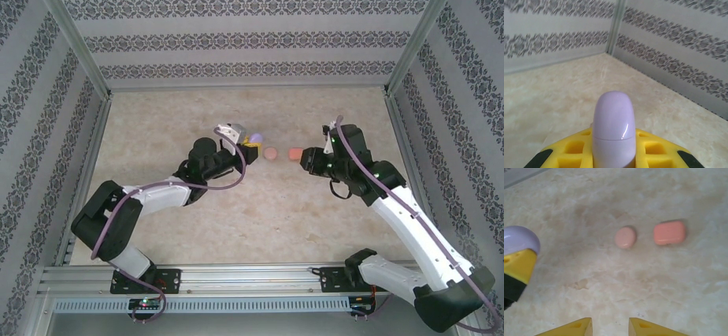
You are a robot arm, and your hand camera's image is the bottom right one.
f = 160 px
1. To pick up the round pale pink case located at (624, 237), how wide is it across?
The estimated width of the round pale pink case located at (624, 237) is 4.9 cm.
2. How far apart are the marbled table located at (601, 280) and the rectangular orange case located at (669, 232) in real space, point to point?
Between the marbled table located at (601, 280) and the rectangular orange case located at (669, 232), the distance is 18.0 cm.
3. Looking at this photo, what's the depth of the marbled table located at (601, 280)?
The distance between the lens and the marbled table located at (601, 280) is 36.9 cm.
